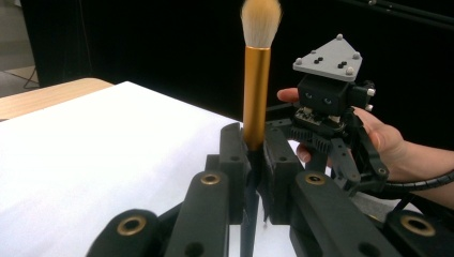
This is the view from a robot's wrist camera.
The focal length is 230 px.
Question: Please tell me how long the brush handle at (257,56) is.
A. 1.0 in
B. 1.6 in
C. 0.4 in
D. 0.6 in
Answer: B.

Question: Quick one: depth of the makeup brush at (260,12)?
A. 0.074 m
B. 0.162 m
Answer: A.

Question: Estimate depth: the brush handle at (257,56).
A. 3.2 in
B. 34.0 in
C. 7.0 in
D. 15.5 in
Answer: A.

